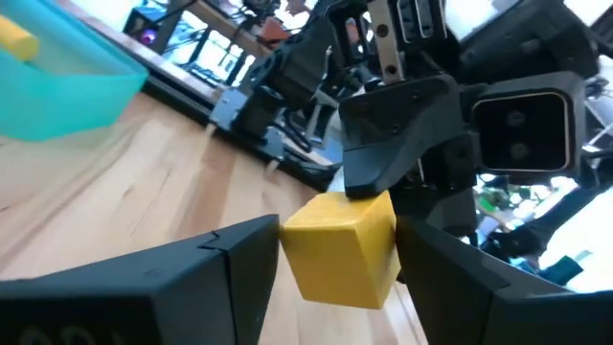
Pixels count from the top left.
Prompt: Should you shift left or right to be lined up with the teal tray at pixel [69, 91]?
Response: Left

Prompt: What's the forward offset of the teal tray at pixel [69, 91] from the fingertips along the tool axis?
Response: 5.8 in

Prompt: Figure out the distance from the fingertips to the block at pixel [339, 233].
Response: 0.6 in

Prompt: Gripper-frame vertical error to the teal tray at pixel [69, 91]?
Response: 1.4 in up

